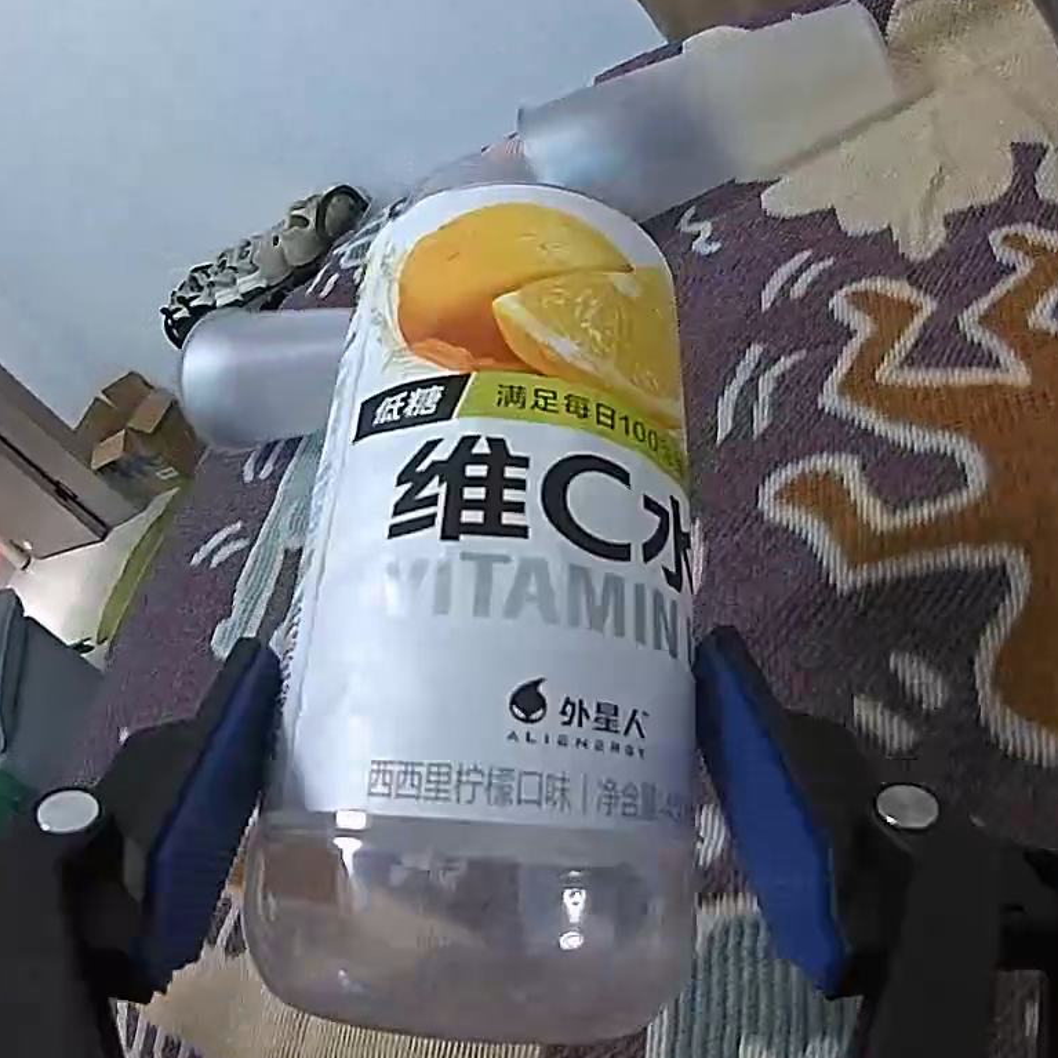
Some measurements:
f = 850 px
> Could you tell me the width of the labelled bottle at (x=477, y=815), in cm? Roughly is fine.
5 cm.
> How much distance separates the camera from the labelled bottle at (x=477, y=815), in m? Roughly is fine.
0.09 m.
